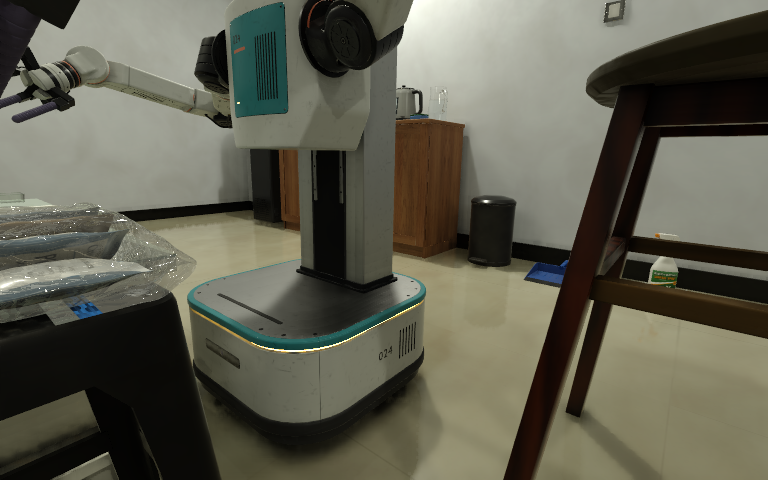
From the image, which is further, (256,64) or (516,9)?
(516,9)

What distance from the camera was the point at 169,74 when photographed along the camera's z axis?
130.54 inches

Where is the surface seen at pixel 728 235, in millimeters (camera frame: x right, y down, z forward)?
(1535, -20, 1678)

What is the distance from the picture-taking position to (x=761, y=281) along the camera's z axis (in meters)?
1.624

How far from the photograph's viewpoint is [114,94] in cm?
303.2

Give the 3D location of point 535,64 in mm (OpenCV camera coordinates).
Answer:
(833, -965, 2071)

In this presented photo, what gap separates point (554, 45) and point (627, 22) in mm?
328

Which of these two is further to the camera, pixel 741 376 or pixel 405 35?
pixel 405 35

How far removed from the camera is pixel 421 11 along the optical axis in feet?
8.053

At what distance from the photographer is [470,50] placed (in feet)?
7.509

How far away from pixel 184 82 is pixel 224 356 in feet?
11.319

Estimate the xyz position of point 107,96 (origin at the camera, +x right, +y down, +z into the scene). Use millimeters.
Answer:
(-2202, -1143, 2998)

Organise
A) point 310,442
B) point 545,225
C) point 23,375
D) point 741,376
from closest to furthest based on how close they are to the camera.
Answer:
point 23,375 → point 310,442 → point 741,376 → point 545,225

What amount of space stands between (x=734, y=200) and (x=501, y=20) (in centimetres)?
147.0

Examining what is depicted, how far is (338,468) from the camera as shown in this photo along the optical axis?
0.726 meters

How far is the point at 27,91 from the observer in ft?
3.008

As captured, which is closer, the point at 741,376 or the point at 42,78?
the point at 42,78

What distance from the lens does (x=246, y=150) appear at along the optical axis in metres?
3.980

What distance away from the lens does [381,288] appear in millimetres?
963

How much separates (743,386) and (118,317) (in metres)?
1.425

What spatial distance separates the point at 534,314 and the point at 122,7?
12.254 ft

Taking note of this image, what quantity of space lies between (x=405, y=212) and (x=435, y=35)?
1.174 metres

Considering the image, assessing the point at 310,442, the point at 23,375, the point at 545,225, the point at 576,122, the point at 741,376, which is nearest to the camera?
the point at 23,375
